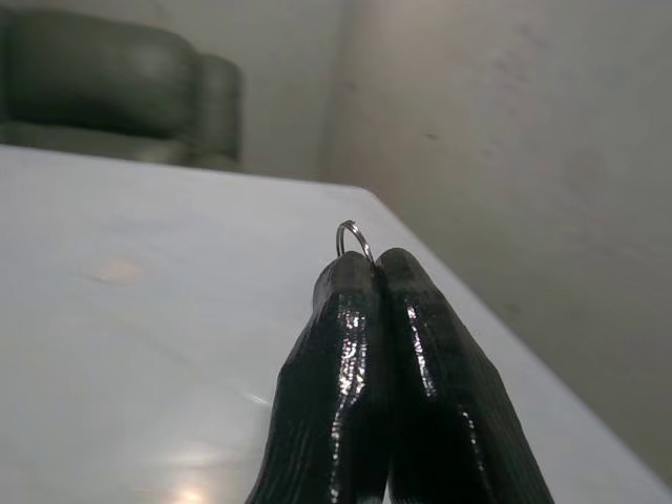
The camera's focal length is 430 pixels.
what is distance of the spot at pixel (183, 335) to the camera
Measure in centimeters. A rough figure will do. around 31 cm
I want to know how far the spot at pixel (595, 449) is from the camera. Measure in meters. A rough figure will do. around 0.30 m
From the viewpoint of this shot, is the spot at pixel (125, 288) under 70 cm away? yes
